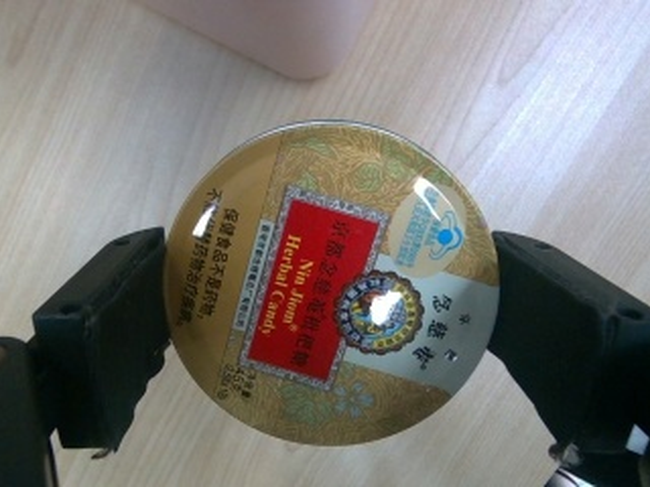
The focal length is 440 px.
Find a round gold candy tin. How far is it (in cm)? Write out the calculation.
Location: (334, 279)
Endpoints: (165, 283), (496, 283)
Size in the image = 496 - 165 = 331 px
Real size: about 6.7 cm
Distance = focal length * real size / size in the image = 440 * 6.7 / 331 = 8.9 cm
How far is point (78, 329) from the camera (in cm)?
6.4
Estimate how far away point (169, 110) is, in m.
0.223
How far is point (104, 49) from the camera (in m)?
0.222
